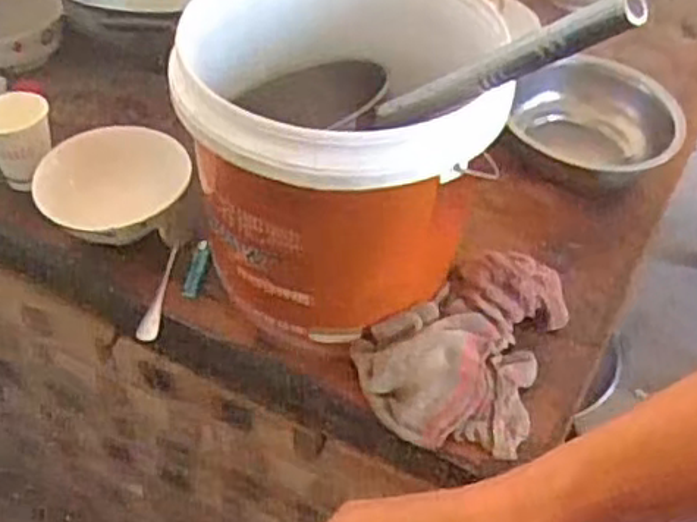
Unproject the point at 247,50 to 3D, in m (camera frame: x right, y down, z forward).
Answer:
(-0.090, -0.186, 0.786)

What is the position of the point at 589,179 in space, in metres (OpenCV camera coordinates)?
(0.248, -0.084, 0.943)

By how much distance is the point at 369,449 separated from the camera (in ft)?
2.675

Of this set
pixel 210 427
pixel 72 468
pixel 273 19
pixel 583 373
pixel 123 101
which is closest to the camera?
pixel 273 19

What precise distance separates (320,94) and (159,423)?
0.409m

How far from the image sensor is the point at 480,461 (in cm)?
75.4

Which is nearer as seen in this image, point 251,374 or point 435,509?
point 435,509

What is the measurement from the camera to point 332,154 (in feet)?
1.981

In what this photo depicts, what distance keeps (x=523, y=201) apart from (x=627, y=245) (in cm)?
12.4

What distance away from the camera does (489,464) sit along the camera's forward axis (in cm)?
75.4

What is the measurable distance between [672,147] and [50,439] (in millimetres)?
834

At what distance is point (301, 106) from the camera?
33.85 inches

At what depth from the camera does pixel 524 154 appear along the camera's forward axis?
3.017ft

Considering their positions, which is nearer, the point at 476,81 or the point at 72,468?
the point at 476,81

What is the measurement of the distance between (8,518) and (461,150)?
3.545 feet

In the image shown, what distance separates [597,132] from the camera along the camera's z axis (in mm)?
1034

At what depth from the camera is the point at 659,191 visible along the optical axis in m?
0.983

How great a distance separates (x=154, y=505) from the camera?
3.695 feet

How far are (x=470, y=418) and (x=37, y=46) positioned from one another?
29.22 inches

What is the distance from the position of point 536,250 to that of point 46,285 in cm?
51.5

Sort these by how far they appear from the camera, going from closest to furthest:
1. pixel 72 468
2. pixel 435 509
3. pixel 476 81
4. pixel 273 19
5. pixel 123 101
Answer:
1. pixel 435 509
2. pixel 476 81
3. pixel 273 19
4. pixel 123 101
5. pixel 72 468

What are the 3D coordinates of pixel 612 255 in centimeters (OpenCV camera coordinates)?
(27.2, -0.5, 94.6)

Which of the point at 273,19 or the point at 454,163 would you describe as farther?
the point at 273,19
